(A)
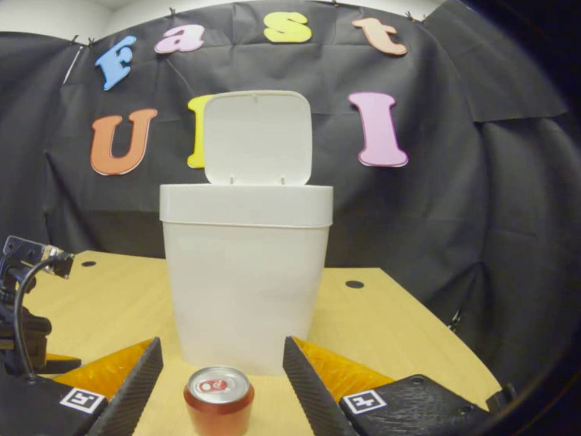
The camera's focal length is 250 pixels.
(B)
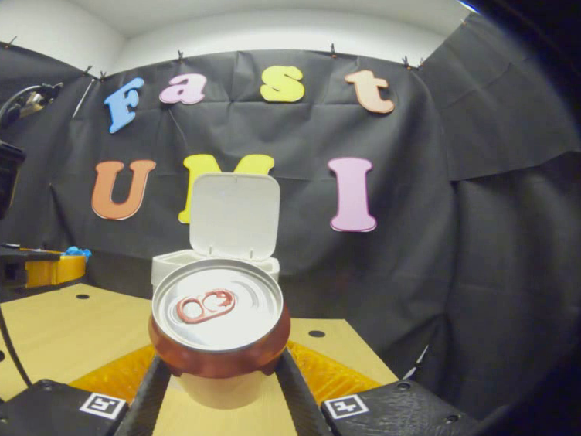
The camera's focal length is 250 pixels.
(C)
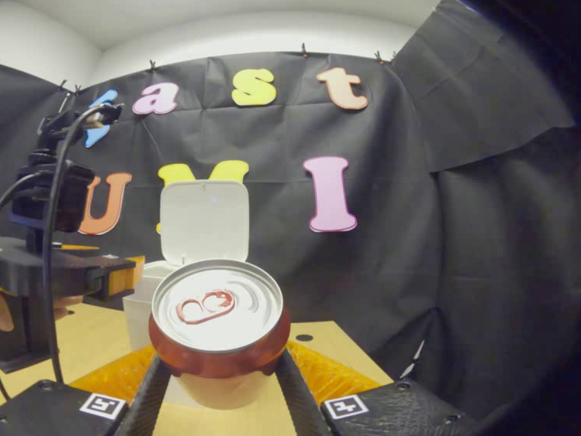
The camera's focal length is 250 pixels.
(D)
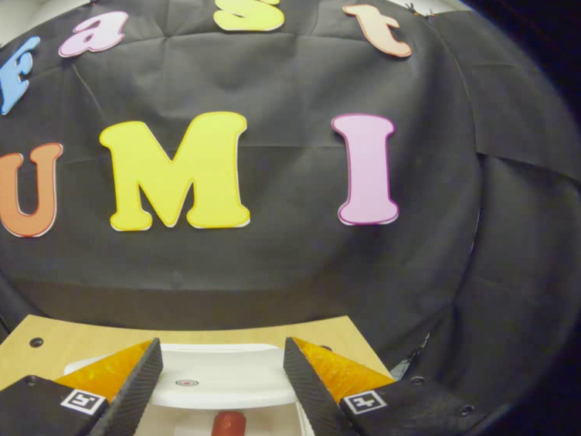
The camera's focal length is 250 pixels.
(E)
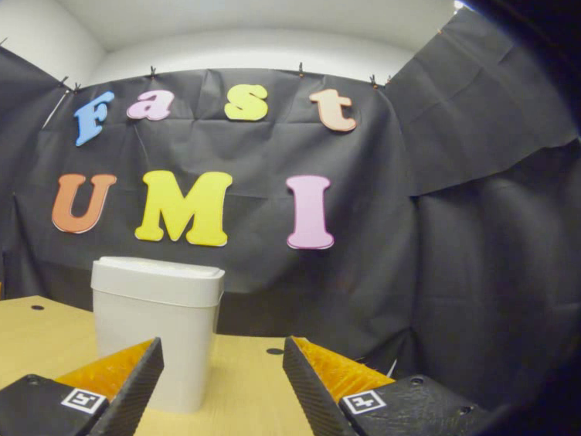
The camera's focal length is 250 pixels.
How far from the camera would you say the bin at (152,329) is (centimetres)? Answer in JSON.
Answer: {"result_cm": 26.9}
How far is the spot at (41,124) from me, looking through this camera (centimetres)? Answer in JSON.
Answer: {"result_cm": 66.5}
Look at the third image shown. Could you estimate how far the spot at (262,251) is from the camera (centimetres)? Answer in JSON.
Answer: {"result_cm": 83.3}
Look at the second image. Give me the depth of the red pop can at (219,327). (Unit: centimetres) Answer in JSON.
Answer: {"result_cm": 9.1}
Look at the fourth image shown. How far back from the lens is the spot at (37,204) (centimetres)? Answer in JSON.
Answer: {"result_cm": 40.1}
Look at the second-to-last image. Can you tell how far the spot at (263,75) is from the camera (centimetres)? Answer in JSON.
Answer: {"result_cm": 50.2}
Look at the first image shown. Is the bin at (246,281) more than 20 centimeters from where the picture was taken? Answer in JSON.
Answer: {"result": true}
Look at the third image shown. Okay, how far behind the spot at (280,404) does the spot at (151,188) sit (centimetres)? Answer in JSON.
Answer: {"result_cm": 49.0}
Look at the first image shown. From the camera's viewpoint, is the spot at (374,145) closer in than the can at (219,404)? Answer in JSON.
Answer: {"result": false}
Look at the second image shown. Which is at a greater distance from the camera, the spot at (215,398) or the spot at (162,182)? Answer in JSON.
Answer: {"result": "spot at (162,182)"}
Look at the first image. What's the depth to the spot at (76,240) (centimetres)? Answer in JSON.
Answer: {"result_cm": 74.9}
